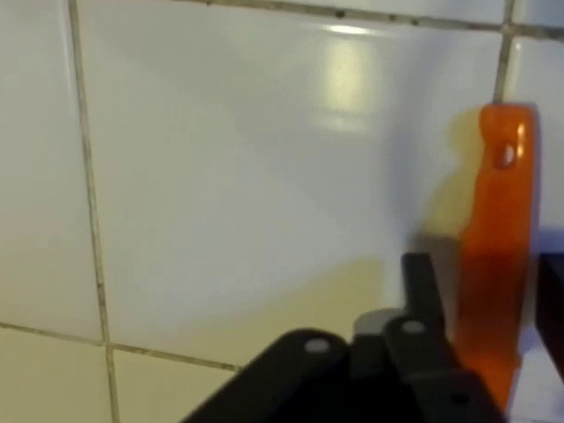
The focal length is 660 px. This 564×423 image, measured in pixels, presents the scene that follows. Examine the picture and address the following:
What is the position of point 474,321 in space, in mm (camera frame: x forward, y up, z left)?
(166, -29, -50)

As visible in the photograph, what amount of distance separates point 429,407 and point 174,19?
0.120 meters

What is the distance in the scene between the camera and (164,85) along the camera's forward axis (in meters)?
0.180

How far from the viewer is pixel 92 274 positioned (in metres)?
0.213

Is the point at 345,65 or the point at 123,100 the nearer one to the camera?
the point at 345,65

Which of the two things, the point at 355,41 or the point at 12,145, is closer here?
the point at 355,41

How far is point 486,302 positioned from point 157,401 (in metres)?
0.120

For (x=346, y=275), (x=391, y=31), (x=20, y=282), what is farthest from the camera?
(x=20, y=282)

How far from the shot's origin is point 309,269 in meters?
0.188

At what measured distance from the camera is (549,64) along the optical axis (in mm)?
147

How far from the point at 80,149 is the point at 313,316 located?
8.2 centimetres

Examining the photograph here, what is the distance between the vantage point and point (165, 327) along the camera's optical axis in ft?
0.698

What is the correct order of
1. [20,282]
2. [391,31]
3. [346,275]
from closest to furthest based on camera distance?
[391,31], [346,275], [20,282]

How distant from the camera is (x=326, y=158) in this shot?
0.173m

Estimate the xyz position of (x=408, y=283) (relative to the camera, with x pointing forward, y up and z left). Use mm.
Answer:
(148, -16, -29)

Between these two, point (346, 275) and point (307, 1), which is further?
point (346, 275)

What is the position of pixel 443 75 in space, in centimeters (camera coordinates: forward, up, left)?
(15.5, 3.3, -3.9)

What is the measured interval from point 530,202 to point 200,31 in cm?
9.3

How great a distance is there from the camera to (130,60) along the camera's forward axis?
0.592 ft

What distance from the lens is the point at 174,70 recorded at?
6.99 inches

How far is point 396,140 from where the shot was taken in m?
0.165

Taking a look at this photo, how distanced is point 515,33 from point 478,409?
92 mm
